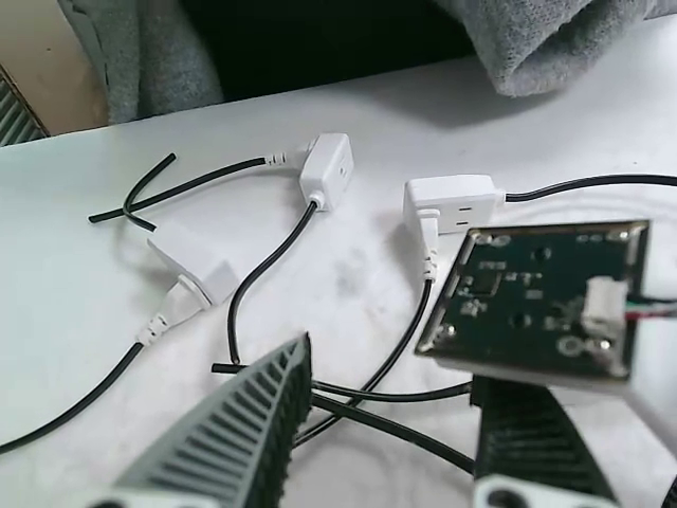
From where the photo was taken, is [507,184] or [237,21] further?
[237,21]

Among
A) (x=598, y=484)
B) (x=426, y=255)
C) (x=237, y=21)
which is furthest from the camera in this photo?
(x=237, y=21)

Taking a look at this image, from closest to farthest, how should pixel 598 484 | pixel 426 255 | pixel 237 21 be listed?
pixel 598 484, pixel 426 255, pixel 237 21

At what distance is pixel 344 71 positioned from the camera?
1.445 ft

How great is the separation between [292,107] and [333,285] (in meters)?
0.18

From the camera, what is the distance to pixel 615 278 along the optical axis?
0.10 metres

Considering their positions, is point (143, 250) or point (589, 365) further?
point (143, 250)

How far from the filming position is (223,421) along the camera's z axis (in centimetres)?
9.2

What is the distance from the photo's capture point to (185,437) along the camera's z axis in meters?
0.09

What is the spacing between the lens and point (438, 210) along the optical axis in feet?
0.84

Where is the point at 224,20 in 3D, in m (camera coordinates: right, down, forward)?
(-0.090, -0.196, 0.410)

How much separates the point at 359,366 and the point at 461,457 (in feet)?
0.20

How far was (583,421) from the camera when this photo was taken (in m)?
0.20

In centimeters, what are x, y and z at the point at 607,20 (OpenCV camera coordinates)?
(17.6, -14.6, 30.4)

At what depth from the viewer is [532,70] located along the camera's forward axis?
0.32 m

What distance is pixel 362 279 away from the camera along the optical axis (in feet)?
0.85

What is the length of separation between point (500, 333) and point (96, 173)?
1.131ft

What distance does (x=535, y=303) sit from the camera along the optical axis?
101 mm

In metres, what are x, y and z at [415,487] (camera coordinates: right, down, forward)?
(0.034, 0.095, 0.193)

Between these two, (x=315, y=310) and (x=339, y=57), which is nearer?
(x=315, y=310)

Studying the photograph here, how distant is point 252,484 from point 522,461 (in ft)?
0.16

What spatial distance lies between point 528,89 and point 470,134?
49 millimetres

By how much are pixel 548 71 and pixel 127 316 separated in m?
0.31
